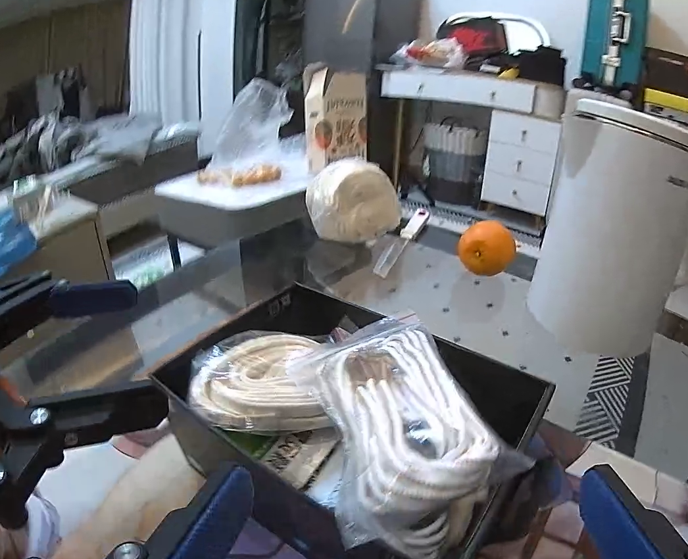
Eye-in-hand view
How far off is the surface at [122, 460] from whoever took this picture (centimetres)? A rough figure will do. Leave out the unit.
23
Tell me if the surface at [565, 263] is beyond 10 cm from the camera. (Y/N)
Y
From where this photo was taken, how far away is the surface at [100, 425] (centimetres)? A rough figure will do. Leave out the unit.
11
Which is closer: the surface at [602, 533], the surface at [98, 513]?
surface at [602, 533]
